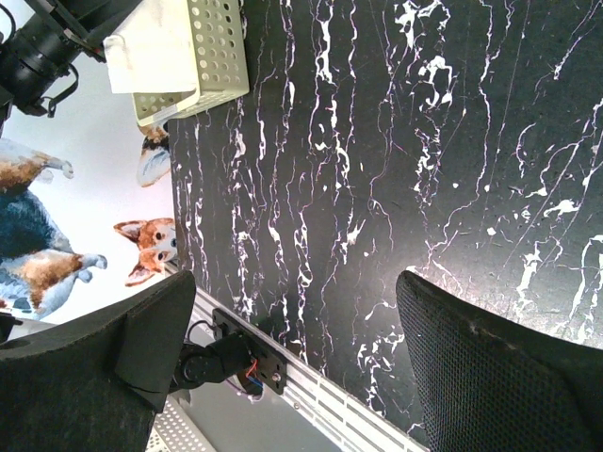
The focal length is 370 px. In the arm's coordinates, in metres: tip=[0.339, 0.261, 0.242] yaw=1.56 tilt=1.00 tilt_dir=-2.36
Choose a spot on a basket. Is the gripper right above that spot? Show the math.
Basket: at (219, 49)
Going straight down, the gripper lands at: (504, 212)
Gap right in the image ≈ -0.319 m
Gap up in the image ≈ 0.164 m
Image right, in the arm's axes = (cos(yaw), sin(yaw)) = (cos(1.56), sin(1.56)) = (0.011, 1.000)
Image up, in the arm's axes = (-sin(yaw), cos(yaw)) = (-1.000, 0.011)
Move = gap right × image right + gap up × image up = -0.319 × (0.011, 1.000) + 0.164 × (-1.000, 0.011) = (-0.168, -0.317) m
Goal = tip + move = (0.339, 0.261) + (-0.168, -0.317) = (0.171, -0.056) m
Length of the move = √((-0.168)² + (-0.317)²) = 0.359 m
Lined up (within 0.02 m)? 0.359 ≥ 0.02, so no
